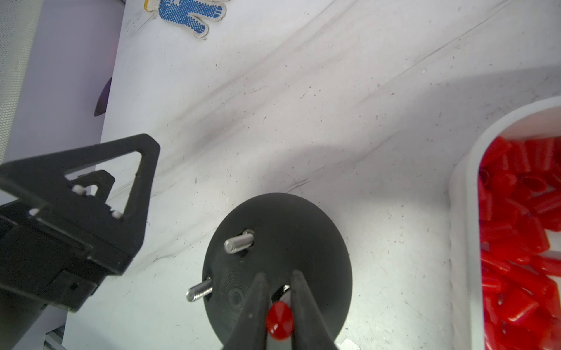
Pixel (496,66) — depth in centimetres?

Around 17.9 cm

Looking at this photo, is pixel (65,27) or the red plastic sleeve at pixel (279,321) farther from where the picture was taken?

Pixel (65,27)

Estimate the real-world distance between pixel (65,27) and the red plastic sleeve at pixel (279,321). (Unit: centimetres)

Around 64.5 cm

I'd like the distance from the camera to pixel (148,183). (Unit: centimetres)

Around 14.0 cm

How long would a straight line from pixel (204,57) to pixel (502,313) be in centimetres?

Around 44.0 cm

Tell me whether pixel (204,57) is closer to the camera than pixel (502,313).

No

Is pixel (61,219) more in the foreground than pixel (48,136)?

Yes

